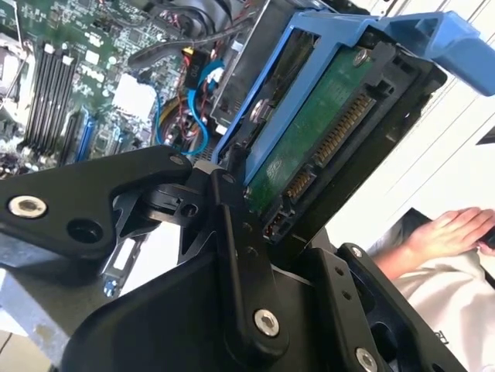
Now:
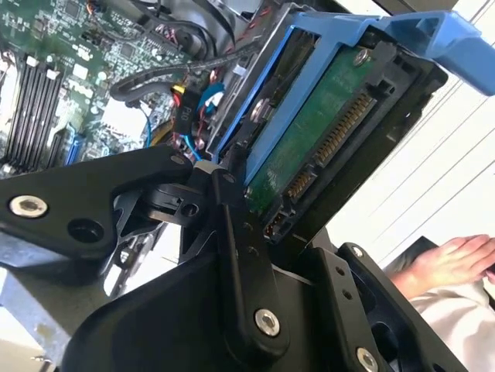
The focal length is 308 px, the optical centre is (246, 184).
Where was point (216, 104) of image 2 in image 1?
[217, 80]
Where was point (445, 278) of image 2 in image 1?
[439, 250]
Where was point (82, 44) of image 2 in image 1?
[93, 32]
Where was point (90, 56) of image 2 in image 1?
[101, 42]
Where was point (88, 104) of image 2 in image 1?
[100, 87]
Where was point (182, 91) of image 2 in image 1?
[191, 53]
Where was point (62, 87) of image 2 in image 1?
[76, 73]
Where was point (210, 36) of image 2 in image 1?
[210, 18]
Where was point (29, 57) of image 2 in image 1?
[47, 45]
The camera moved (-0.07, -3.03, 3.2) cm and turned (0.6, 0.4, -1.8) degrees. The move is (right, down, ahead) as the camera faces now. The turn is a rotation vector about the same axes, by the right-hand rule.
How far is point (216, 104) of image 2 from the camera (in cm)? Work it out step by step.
Same point in image 1: (217, 80)
Lens distortion: small
With the camera's turn undone = (217, 80) rotated by (-0.6, -0.4, 1.8) degrees = (218, 83)
Shift in y = 83 - 104 = -21 px
Pixels from centre = 83 - 184 = -101 px
Depth = (focal length * move down - pixels from centre * move ahead) / shift = (308 * (-3.03) - (-101) * 3.2) / (-21) = (-933.24 - (-323.2)) / (-21) = -610.04 / (-21) = 29.0 cm
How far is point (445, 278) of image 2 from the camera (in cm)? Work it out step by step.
Same point in image 1: (439, 250)
Lens distortion: small
With the camera's turn undone = (439, 250) rotated by (-0.6, -0.4, 1.8) degrees = (434, 259)
Shift in y = 259 - 278 = -19 px
Pixels from centre = 259 - 184 = 75 px
Depth = (focal length * move down - pixels from centre * move ahead) / shift = (308 * (-3.03) - 75 * 3.2) / (-19) = (-933.24 - 240) / (-19) = -1173.24 / (-19) = 61.7 cm
